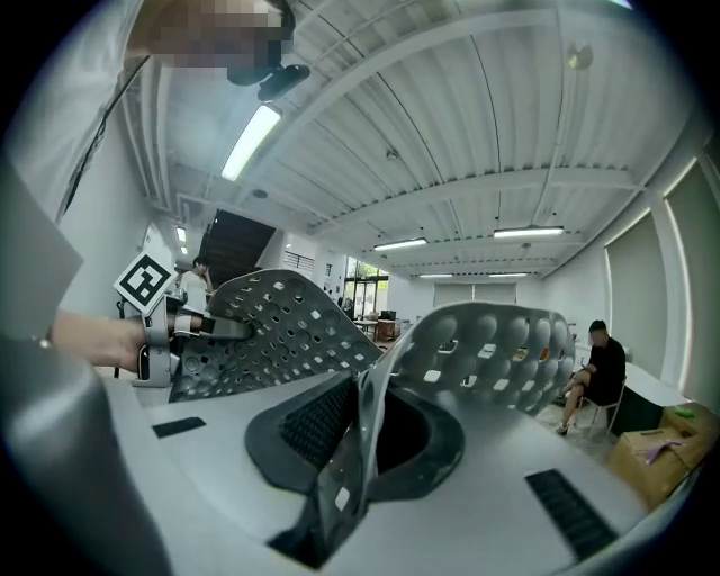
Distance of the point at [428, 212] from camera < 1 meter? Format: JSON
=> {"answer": false}
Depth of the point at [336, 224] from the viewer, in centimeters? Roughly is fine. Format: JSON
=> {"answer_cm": 307}
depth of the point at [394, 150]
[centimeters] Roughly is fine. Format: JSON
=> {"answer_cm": 151}
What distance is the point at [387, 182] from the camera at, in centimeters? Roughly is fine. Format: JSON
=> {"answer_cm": 206}
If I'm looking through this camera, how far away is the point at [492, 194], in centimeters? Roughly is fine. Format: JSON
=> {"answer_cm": 184}
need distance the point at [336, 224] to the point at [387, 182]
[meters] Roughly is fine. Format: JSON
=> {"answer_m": 1.31}
